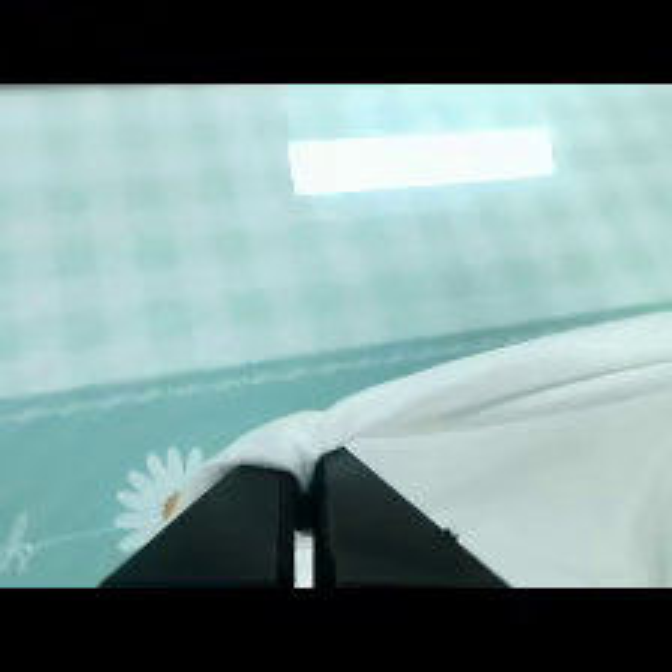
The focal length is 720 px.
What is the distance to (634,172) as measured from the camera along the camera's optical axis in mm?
875

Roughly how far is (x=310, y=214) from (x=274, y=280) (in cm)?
9.6

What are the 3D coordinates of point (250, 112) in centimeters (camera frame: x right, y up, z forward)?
(-7.1, 26.7, 81.7)

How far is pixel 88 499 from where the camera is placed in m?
0.594

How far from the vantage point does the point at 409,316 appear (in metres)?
0.730

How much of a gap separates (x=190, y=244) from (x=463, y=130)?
1.201ft

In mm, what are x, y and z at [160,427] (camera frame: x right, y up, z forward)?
(-133, -70, 630)

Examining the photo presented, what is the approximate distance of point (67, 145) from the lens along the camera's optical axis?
745 millimetres

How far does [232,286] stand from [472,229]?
277 mm

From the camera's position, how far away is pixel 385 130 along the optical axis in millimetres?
841

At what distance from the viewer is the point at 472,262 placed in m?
0.774

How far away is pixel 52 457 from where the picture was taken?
60.4 cm

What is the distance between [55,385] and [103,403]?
0.148 feet

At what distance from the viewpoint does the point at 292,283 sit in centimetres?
72.4

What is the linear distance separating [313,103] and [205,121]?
0.430 feet

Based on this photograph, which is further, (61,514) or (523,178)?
(523,178)

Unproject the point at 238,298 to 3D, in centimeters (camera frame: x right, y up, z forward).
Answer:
(-7.3, 4.8, 70.4)

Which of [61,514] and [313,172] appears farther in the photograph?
[313,172]

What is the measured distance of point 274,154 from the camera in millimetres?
798

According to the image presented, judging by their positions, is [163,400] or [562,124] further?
[562,124]

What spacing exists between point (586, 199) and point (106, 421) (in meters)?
0.594
